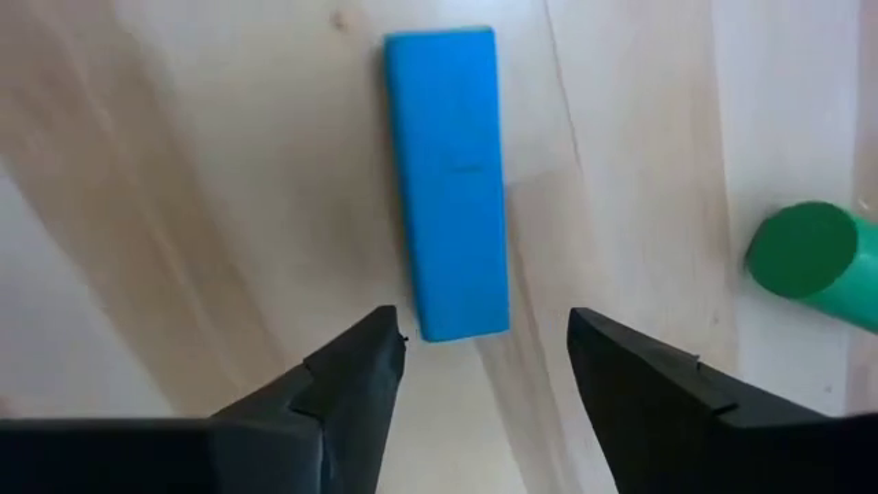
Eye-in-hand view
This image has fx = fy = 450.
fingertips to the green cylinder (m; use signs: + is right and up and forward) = (+0.090, +0.012, +0.018)
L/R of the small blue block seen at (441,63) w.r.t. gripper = left
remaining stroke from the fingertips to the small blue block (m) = 0.014
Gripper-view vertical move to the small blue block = up
